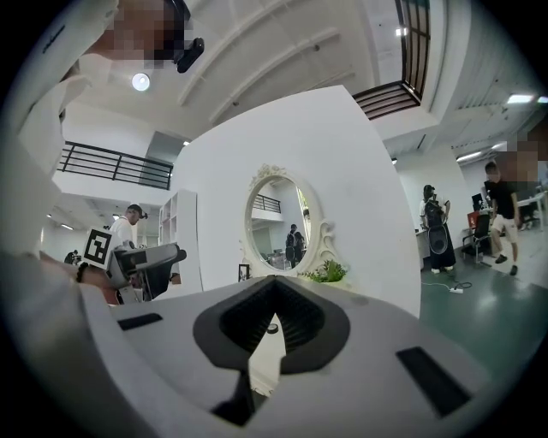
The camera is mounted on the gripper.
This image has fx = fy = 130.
Q: Identify whichever of point 378,178 and point 201,255 lies farther from the camera.
A: point 201,255
Q: What's the depth of point 261,114 in this frame? Use cm. Leave out the unit.
A: 100.5
Q: For this image, determine the depth of point 337,162. Use cm. Leave out the unit.
A: 61.0
Q: When you look at this photo, can you tell me which of the two, point 358,210 or point 231,278, is positioned farther away from the camera that took it?
A: point 231,278
Q: Is it more than 150 cm from the camera to point 326,151?
A: no
Q: If you stretched a string from point 378,178 straight to point 231,278, how long would it be? Use cm. Leave out the unit.
A: 122.7
Q: Taking depth into account, what's the distance between point 261,114 and point 201,255? Use cm. Leave out the unit.
A: 162.7
